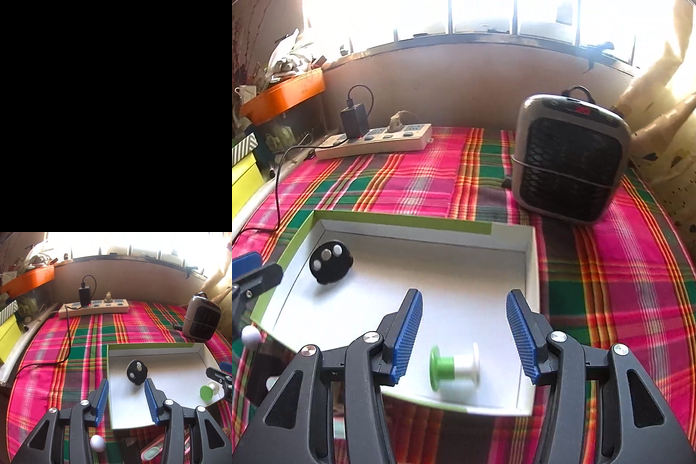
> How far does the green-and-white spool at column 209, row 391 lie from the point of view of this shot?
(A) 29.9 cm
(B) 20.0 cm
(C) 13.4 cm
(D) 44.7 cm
(C) 13.4 cm
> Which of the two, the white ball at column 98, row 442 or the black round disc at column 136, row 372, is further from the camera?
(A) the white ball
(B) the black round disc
(B) the black round disc
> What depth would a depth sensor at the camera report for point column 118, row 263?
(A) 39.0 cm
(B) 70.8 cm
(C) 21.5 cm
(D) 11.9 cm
(A) 39.0 cm
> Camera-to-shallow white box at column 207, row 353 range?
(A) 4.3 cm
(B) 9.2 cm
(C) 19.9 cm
(C) 19.9 cm
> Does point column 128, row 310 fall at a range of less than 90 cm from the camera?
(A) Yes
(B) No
(A) Yes
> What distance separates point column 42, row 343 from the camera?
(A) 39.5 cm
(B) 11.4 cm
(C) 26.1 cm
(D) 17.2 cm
(C) 26.1 cm
